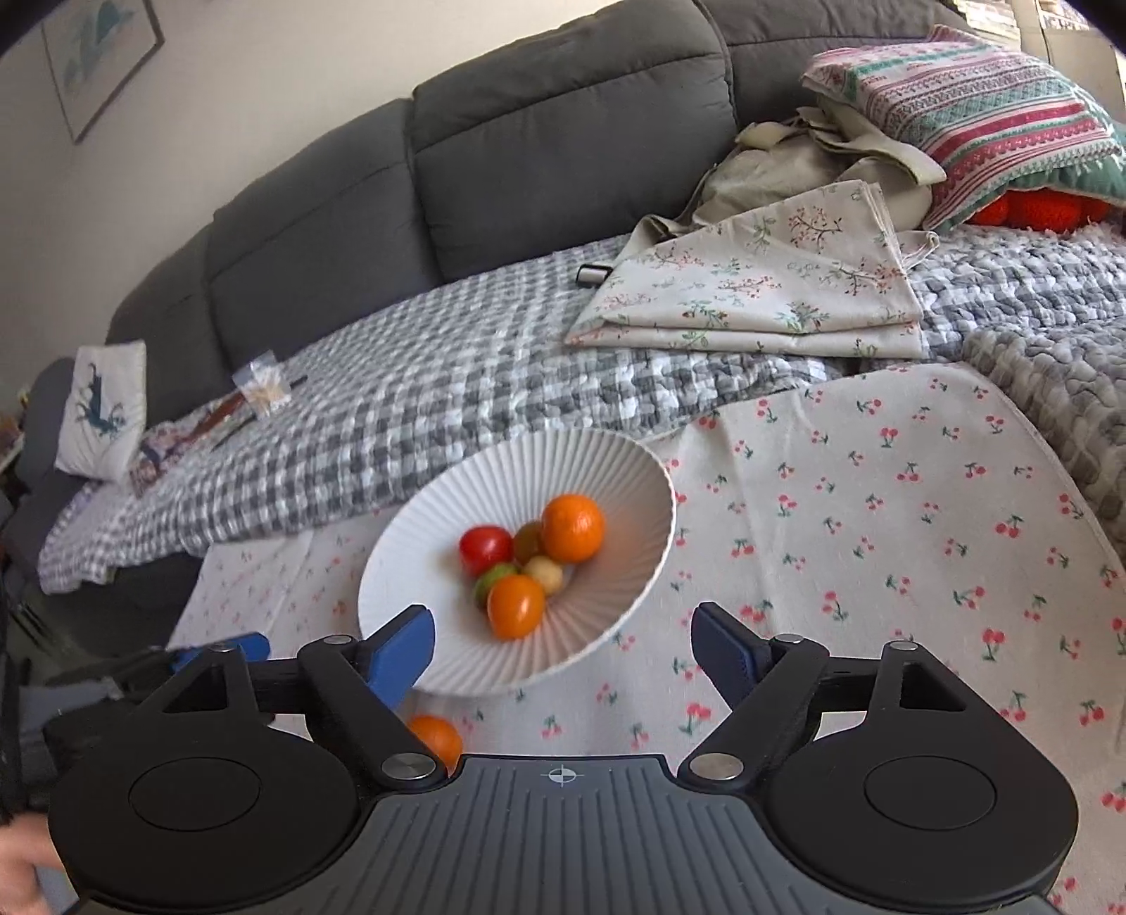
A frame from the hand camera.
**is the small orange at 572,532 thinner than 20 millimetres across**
nope

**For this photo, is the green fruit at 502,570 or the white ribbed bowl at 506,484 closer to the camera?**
the green fruit

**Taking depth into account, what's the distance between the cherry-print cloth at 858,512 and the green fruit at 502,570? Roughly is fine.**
220 millimetres

